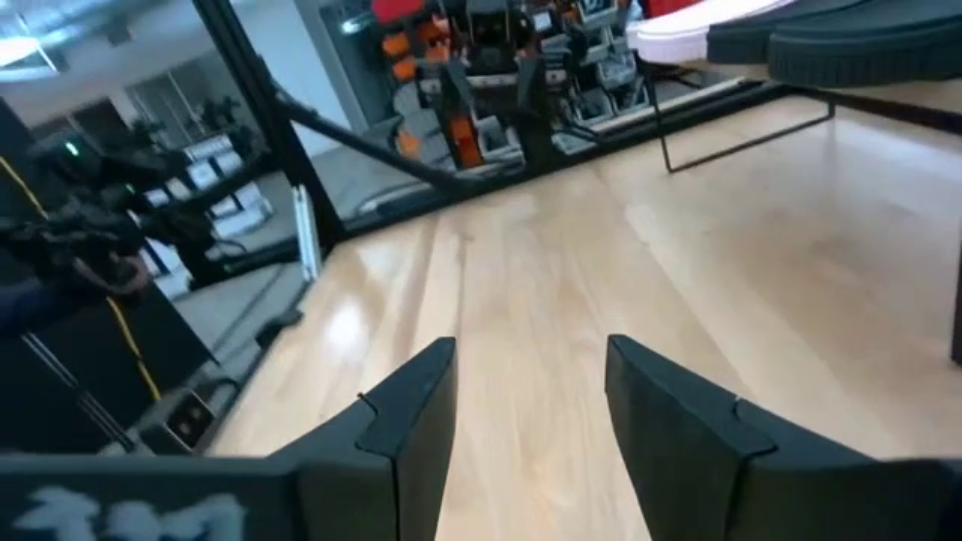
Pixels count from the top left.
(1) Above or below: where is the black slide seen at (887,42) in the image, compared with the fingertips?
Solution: Above
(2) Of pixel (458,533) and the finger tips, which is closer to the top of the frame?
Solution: The finger tips
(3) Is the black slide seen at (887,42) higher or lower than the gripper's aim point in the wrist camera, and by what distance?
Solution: 3 in up
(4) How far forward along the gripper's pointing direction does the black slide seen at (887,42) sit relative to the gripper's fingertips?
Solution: 6 in
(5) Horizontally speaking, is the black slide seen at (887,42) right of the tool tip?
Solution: Yep
